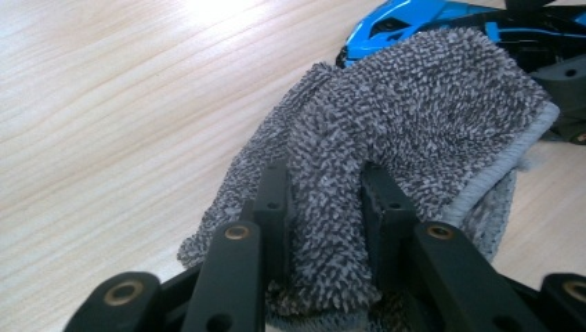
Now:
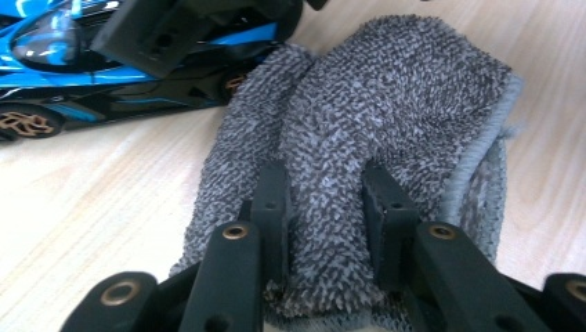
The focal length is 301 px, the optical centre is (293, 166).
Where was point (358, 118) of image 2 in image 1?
moved
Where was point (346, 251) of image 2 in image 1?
moved
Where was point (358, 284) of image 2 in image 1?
moved
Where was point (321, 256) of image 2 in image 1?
moved
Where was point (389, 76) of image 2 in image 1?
moved
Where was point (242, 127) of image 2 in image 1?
moved
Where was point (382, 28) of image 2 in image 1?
moved
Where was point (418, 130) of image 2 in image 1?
moved
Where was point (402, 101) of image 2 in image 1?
moved
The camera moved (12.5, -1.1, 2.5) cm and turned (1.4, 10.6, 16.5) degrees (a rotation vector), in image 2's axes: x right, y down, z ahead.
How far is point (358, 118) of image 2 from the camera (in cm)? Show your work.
Match in image 1: it moved, so can't triangulate
Depth by eye: about 8.2 cm
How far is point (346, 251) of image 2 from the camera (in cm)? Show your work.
Match in image 1: it moved, so can't triangulate
Depth by eye: about 6.9 cm
